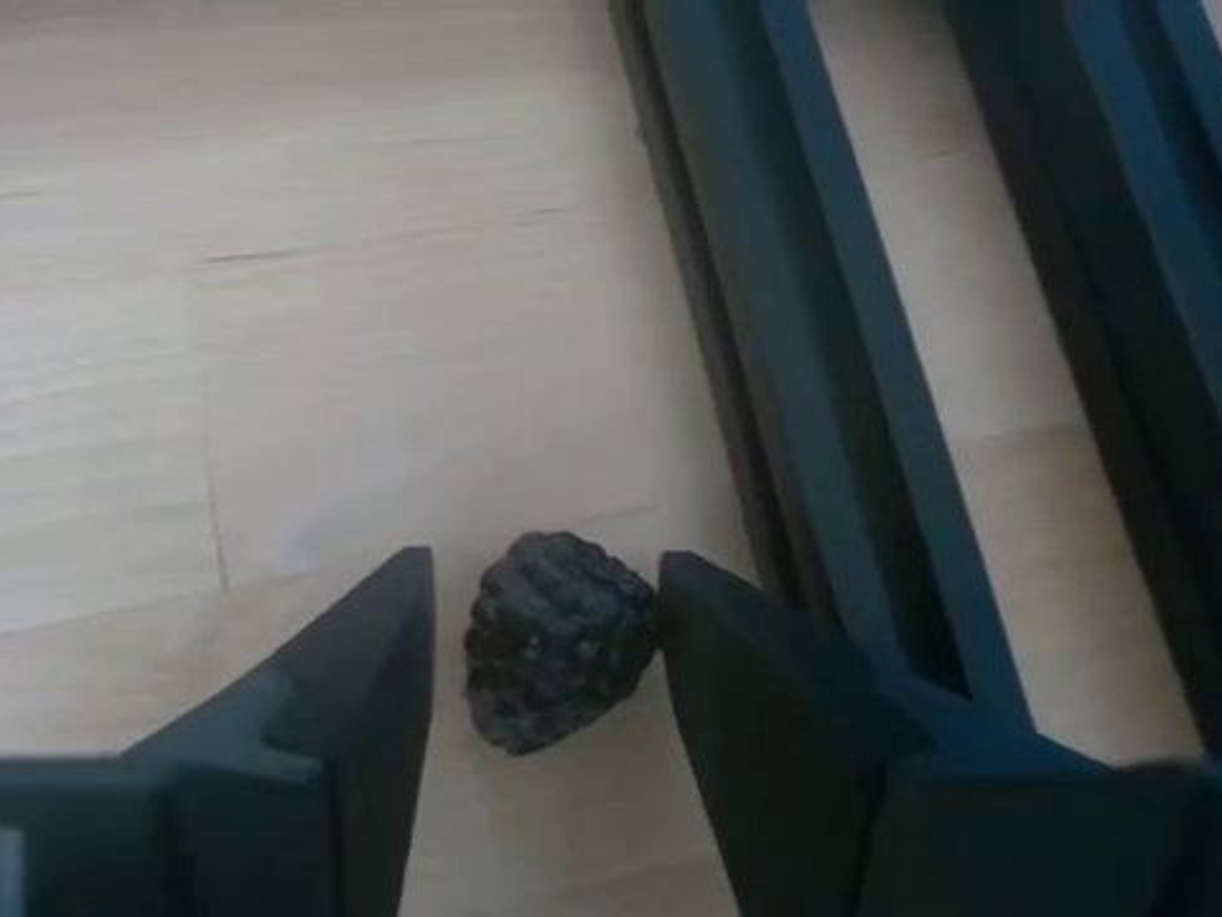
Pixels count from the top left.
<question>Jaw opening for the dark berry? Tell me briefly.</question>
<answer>That'd be about 23 millimetres.</answer>
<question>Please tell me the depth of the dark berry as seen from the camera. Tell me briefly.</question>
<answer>Estimated at 100 millimetres.</answer>
